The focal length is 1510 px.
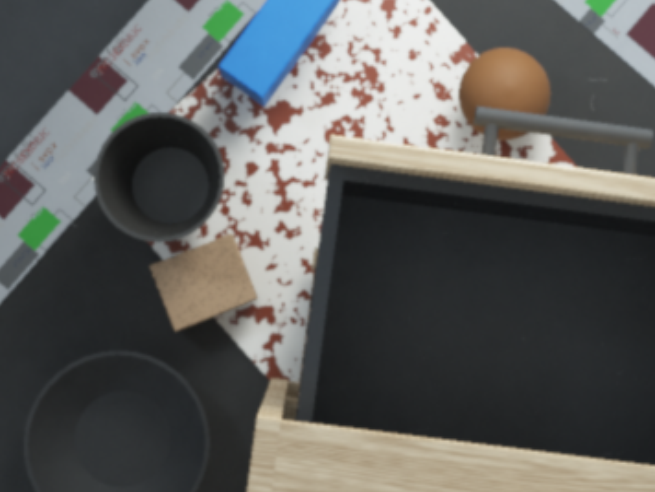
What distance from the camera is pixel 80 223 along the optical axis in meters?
1.11

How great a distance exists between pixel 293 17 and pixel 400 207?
8.05 inches

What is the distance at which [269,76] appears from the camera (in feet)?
3.50

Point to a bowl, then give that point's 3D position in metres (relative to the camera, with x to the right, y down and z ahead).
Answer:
(116,443), at (-0.151, 0.141, 1.107)

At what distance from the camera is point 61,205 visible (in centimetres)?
200.0

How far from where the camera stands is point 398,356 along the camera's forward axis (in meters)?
0.93

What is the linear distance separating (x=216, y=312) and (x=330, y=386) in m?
0.17

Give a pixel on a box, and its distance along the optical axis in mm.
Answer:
(203, 282), 1081 mm

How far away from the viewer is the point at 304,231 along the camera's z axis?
111.6 cm

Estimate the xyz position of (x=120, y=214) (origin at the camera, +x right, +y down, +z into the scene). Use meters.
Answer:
(-0.142, -0.022, 1.047)

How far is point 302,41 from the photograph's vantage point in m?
1.07

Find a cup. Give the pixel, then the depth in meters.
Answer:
(159,177), 1.111 meters

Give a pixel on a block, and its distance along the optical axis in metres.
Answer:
[280, 32], 1.068 metres

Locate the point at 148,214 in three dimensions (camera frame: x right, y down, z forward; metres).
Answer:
(-0.131, -0.023, 1.110)

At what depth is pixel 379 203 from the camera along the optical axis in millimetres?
934

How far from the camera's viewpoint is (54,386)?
1077mm
